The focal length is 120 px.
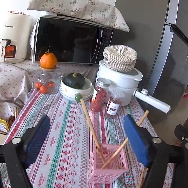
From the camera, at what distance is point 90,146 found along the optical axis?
1.214 ft

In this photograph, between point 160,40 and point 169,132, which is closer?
point 160,40

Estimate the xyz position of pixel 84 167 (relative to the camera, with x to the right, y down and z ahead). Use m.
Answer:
(-0.025, 0.211, 0.296)

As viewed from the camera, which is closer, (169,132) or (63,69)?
(63,69)

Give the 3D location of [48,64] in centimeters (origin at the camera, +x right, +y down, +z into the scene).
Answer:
(-20.0, -12.9, 49.4)

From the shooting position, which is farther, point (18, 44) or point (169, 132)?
point (169, 132)

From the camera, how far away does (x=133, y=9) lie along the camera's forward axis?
0.690 m

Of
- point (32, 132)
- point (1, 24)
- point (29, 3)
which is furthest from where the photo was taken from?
point (1, 24)

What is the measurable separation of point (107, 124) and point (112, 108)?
0.233 ft

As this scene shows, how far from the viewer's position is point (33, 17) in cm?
54.7

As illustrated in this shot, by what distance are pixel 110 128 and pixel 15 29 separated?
67.4cm

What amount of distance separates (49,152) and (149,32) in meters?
0.800

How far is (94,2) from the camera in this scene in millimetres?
507

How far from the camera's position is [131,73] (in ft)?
1.791

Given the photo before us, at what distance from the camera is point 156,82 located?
2.114 feet

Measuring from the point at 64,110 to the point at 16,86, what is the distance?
0.339 m

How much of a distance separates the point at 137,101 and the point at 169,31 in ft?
1.511

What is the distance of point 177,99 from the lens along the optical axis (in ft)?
3.556

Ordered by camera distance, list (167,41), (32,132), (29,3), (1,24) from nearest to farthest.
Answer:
(32,132)
(29,3)
(1,24)
(167,41)

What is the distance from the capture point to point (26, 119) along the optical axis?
15.08 inches

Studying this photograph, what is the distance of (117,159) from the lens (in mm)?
255

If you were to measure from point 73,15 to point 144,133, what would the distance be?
0.612 meters

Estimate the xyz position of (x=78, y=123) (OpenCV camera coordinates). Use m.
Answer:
(-0.058, 0.113, 0.451)
